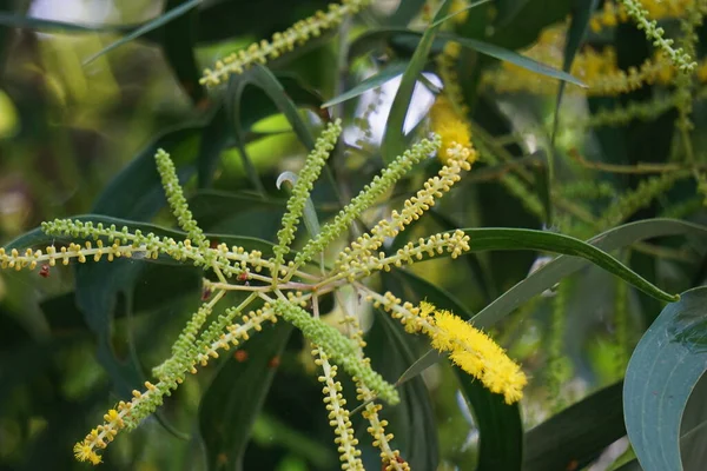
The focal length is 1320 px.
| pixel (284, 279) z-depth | 326mm. |
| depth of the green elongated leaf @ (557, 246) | 324mm. |
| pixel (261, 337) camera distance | 388mm. |
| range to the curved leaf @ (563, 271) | 336mm. |
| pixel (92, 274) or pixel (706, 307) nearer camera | Pixel (706, 307). |
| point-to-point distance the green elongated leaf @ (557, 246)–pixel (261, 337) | 104mm. |
